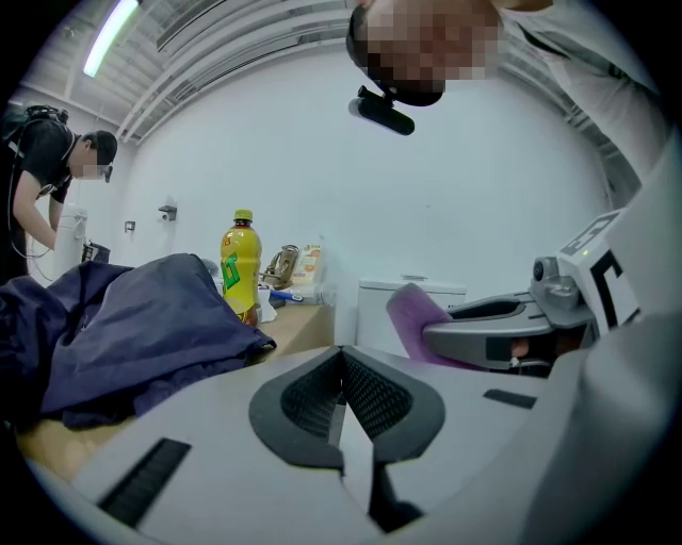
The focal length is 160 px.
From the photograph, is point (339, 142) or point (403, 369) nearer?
point (403, 369)

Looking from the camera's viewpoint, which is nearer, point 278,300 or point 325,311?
point 278,300

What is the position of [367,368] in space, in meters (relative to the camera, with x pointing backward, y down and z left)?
(-0.078, 0.052, -0.014)

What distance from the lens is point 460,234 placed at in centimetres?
63.4

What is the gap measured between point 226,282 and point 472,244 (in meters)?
0.901

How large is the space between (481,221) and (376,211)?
1.704ft

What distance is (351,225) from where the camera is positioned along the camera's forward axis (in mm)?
709

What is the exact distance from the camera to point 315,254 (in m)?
0.600

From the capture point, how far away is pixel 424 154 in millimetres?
642

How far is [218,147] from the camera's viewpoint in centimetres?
83.3

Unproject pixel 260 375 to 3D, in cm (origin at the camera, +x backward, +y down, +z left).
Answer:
(-7.0, 5.3, 4.2)

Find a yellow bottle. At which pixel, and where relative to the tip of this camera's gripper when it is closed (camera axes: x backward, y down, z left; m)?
(241, 266), offset (-0.112, -0.062, 0.160)

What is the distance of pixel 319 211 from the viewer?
728 mm

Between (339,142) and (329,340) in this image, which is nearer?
(329,340)

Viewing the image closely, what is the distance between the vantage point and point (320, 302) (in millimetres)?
457

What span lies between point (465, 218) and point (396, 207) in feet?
1.103

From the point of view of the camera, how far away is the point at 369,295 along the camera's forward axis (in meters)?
0.493

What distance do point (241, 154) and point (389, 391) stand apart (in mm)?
1283
